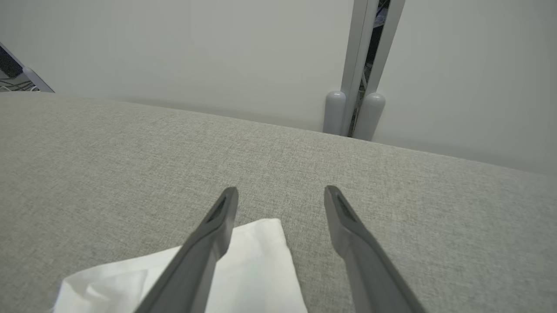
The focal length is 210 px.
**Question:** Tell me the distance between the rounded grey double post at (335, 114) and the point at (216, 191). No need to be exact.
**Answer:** About 14 inches

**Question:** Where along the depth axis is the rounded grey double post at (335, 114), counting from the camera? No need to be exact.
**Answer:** About 18 inches

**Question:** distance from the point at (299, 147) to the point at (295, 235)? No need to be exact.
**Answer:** About 3 inches

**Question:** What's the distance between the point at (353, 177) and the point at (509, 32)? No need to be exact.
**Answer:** About 13 inches

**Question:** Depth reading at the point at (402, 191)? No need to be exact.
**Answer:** About 6 inches

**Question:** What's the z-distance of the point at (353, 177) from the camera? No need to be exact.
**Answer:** About 6 inches

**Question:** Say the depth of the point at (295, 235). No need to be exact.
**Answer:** About 5 inches

